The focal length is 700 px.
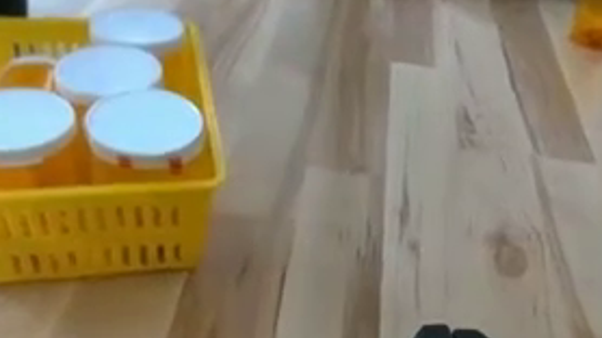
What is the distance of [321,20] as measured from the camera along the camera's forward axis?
1.848ft

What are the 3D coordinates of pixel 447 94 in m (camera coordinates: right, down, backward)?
(0.101, -0.051, -0.480)

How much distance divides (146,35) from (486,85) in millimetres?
247

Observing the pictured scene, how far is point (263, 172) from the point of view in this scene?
392 millimetres

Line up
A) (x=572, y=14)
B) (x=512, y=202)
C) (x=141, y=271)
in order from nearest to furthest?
(x=141, y=271) < (x=512, y=202) < (x=572, y=14)

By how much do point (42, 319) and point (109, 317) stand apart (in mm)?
26

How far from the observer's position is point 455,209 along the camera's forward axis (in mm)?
376

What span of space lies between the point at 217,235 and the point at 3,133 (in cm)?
10.5

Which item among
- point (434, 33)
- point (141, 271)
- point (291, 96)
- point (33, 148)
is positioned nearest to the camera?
point (33, 148)

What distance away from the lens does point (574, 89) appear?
50.1 cm

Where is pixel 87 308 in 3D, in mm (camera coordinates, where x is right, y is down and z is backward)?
(-88, 59, -303)

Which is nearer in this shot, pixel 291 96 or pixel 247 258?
pixel 247 258

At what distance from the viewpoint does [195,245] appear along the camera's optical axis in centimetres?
31.3

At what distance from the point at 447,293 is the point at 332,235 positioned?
66 mm

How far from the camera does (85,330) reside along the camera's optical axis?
0.961ft

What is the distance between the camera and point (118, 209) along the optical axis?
0.939 feet

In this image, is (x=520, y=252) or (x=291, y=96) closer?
(x=520, y=252)

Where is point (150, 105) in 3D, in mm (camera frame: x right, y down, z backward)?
(-61, -25, -306)

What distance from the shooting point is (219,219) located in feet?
1.17

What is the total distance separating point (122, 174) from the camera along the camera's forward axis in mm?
287

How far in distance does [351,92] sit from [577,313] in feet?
0.72

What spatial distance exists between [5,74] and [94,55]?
1.76 inches

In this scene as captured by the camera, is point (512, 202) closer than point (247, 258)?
No
